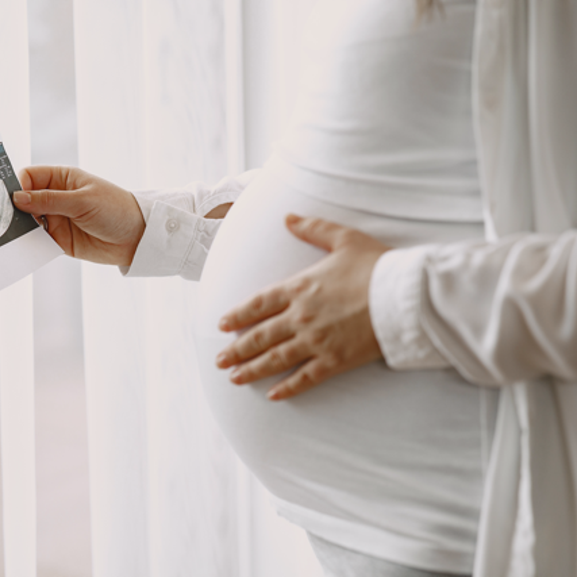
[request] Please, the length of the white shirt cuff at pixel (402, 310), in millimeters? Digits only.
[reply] 105
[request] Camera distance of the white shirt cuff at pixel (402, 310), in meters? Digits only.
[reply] 0.673
